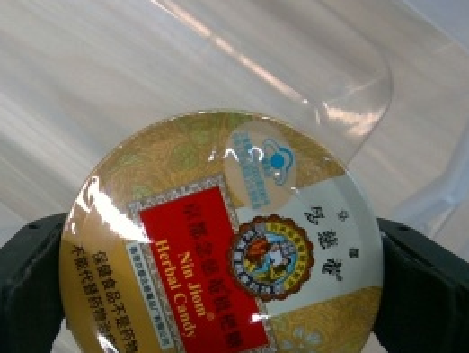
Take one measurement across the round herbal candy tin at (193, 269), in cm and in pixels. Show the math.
Actual span: about 6.5 cm
Endpoints: (61, 269), (381, 269)
Apparent span = 381 - 61 = 320 px
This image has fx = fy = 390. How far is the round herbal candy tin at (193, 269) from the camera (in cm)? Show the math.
Depth = focal length * actual span / apparent span = 390 * 6.5 / 320 = 7.9 cm
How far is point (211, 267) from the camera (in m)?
0.078
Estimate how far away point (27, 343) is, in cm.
7.1
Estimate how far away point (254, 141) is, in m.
0.078
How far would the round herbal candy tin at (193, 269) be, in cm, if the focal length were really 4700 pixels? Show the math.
Depth = focal length * actual span / apparent span = 4700 * 6.5 / 320 = 95.5 cm
